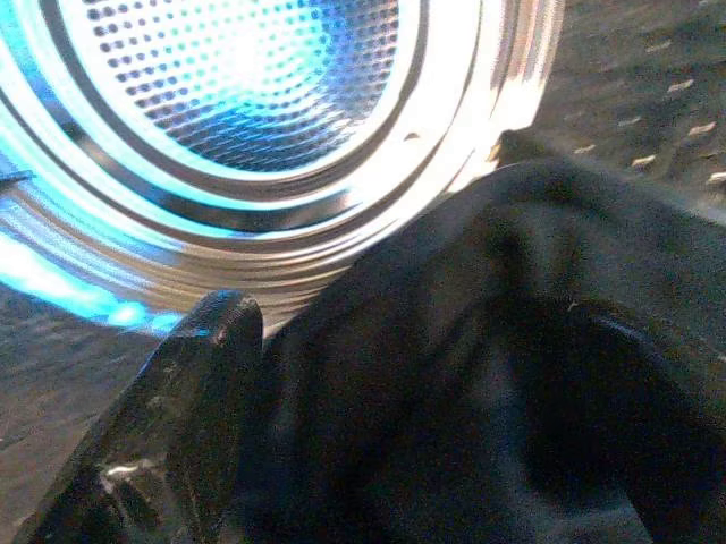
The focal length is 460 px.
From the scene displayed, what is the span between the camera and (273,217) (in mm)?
482

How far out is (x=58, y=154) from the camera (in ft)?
1.244

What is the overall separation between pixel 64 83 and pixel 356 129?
0.885 ft

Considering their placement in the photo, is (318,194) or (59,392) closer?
(59,392)

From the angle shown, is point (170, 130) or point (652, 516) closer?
point (652, 516)

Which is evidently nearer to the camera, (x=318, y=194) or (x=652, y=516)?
(x=652, y=516)

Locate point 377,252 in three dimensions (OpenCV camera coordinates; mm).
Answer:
(4, -7, 170)

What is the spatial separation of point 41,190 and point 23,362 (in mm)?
157

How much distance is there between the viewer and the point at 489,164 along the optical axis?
0.513m

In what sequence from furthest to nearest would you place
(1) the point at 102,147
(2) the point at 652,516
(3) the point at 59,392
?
1. (1) the point at 102,147
2. (3) the point at 59,392
3. (2) the point at 652,516

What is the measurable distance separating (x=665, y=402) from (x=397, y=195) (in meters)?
0.465

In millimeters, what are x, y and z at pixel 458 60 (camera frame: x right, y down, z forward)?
(97, -223, 486)

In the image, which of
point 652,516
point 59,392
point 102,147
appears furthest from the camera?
point 102,147

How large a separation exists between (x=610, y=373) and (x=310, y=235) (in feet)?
1.389

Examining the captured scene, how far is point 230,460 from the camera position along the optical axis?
0.248 feet

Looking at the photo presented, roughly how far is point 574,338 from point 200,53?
0.440 m

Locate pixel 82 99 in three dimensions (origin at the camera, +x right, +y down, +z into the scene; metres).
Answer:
(-0.241, -0.146, 0.387)

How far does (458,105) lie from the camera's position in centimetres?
50.0

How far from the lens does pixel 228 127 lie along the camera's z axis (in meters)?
0.452

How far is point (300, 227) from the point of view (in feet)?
1.603

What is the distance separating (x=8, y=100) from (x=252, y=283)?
24.2 centimetres

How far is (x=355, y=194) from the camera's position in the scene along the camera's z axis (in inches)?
20.14

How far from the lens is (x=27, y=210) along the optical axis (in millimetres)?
350
